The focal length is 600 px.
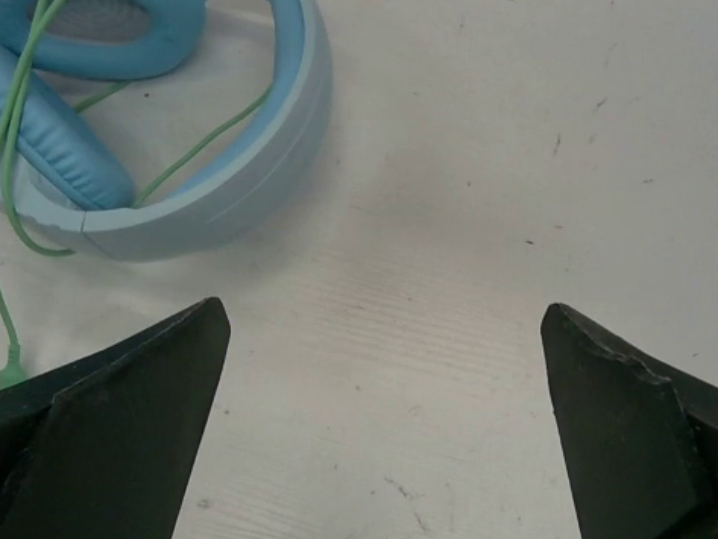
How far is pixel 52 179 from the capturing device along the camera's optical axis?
0.283 m

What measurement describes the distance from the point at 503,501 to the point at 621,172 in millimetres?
215

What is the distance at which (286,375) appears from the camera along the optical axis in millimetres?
341

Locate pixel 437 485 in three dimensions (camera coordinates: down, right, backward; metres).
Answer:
(0.119, 0.044, -0.329)

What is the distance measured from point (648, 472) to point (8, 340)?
1.148 feet

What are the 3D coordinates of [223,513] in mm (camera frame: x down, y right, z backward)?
(130, -71, -326)

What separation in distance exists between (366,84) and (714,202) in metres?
0.238

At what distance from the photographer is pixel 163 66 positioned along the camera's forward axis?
363mm

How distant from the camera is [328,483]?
33.0 cm

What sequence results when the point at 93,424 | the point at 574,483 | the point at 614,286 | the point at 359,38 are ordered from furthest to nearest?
the point at 359,38 → the point at 614,286 → the point at 574,483 → the point at 93,424

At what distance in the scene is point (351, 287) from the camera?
0.352 metres

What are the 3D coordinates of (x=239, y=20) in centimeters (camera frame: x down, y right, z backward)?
(-16.2, -7.7, -38.7)

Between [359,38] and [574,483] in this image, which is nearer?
[574,483]

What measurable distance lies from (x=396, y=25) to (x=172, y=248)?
21.6 cm

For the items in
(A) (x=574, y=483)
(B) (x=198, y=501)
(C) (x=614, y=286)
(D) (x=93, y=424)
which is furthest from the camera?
(C) (x=614, y=286)

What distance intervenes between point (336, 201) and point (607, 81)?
0.200m

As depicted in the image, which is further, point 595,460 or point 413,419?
point 413,419

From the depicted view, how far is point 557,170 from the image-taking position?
36.8 cm

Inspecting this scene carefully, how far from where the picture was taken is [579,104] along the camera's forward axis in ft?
1.241

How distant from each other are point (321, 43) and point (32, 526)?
24.7 cm

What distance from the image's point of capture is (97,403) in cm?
9.5

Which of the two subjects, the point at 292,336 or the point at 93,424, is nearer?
the point at 93,424

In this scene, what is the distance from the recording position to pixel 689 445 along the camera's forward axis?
0.073 meters
